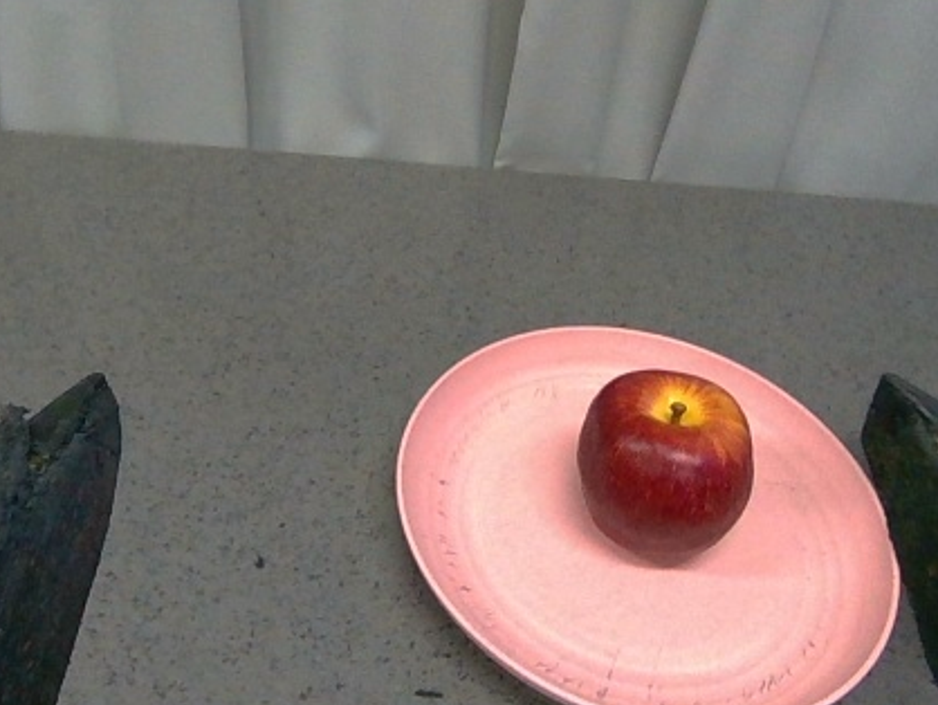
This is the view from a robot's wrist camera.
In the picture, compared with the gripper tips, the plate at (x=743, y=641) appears lower.
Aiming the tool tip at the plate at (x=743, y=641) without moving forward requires 14 centimetres to the right and 27 centimetres down.
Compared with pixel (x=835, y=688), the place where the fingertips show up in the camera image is higher.
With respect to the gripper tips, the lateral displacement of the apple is 10 centimetres to the right.
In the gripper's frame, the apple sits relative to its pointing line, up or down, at 20 centimetres down.
